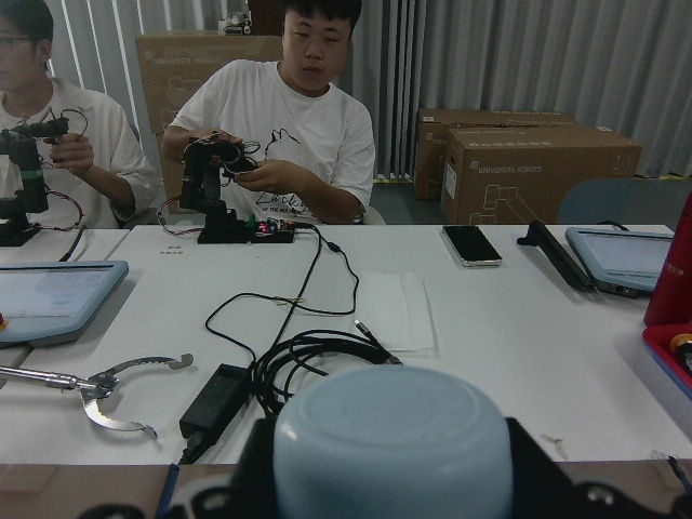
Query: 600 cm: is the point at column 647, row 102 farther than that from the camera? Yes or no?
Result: No.
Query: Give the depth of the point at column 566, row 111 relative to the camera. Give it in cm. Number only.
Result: 323.1
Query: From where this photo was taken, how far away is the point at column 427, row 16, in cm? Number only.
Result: 296.4
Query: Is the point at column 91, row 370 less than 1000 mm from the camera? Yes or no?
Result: Yes.
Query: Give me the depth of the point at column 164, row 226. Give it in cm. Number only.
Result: 110.7
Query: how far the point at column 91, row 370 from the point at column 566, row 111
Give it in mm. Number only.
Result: 3271
